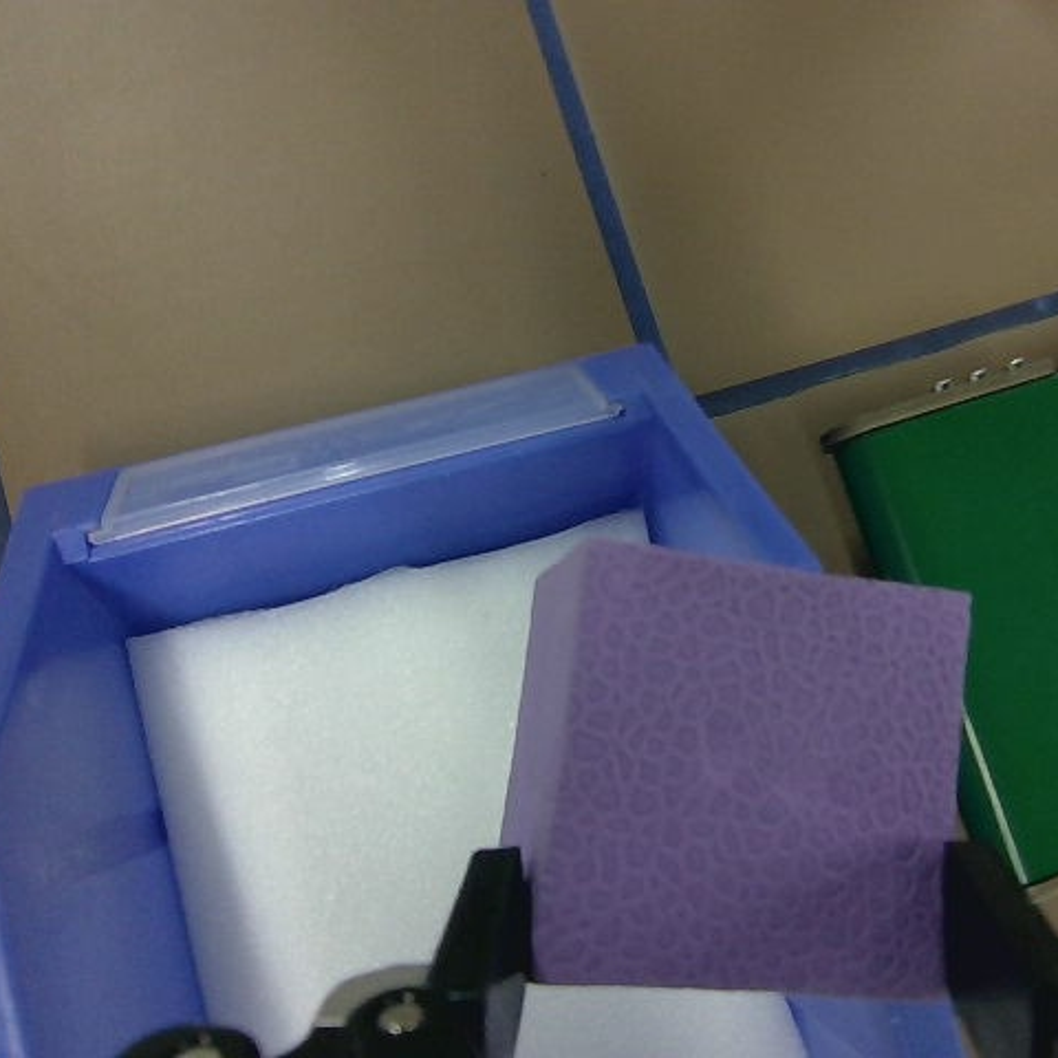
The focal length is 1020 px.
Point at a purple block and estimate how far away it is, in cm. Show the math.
Position in the image: (746, 772)
Edges: (515, 761), (958, 782)
Apparent size = √((958 - 515)² + (782 - 761)²) = 443 px
Actual size ≈ 6.6 cm
Distance = focal length × actual size / apparent size = 1020 × 6.6 / 443 = 15.2 cm
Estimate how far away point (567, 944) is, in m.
0.133
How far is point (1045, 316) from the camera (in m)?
0.429
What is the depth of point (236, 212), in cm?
38.2
